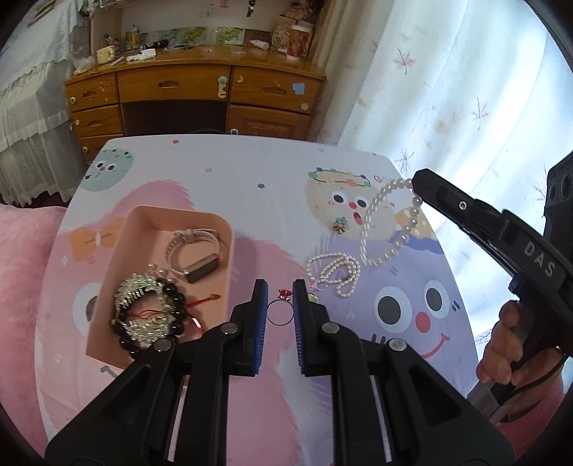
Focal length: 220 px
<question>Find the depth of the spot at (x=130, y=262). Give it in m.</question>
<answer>I'd say 0.205 meters.</answer>
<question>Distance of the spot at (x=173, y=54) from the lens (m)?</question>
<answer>Its depth is about 0.641 meters.</answer>
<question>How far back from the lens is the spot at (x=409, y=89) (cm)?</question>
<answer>Depth: 39.6 centimeters.</answer>
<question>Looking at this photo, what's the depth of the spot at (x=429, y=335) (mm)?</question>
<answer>The spot at (x=429, y=335) sits about 237 millimeters away.</answer>
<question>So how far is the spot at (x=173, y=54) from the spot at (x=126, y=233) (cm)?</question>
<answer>Roughly 90.2 centimeters in a straight line.</answer>
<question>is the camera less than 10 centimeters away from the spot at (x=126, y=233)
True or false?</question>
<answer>False.</answer>
